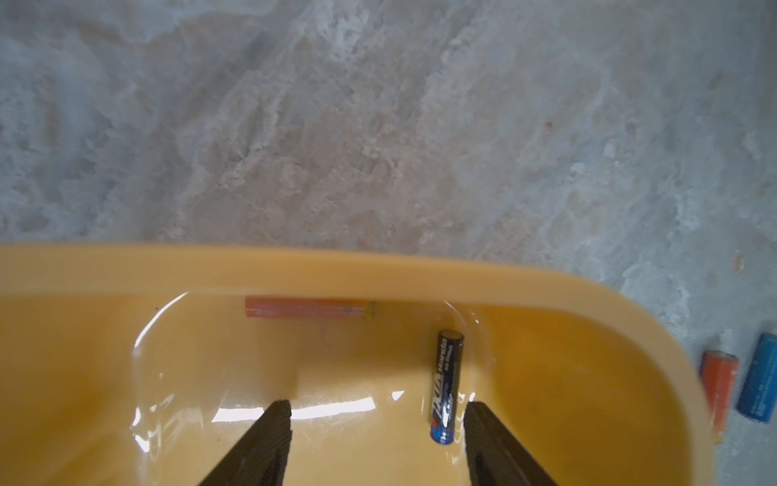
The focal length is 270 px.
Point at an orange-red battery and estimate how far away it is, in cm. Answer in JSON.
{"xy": [273, 308], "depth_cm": 9.5}
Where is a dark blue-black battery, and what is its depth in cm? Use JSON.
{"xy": [449, 339], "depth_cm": 10.7}
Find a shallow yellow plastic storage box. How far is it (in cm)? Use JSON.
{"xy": [144, 371], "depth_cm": 9.9}
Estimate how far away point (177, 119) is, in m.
0.09
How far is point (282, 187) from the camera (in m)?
0.10
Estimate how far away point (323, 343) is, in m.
0.11
